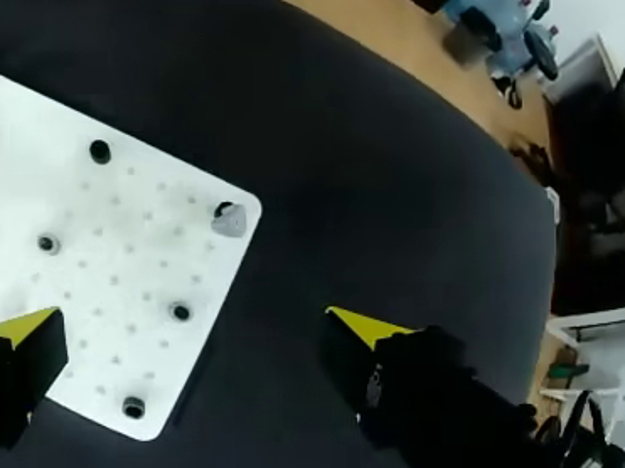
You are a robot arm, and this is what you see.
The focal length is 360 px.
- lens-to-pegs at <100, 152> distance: 0.168 m
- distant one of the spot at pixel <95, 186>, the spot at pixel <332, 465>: the spot at pixel <332, 465>
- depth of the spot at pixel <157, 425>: 0.166 m
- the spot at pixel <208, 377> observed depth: 0.188 m
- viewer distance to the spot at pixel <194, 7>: 0.227 m
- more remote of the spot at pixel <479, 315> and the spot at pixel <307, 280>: the spot at pixel <479, 315>
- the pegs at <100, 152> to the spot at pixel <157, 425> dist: 0.160 m
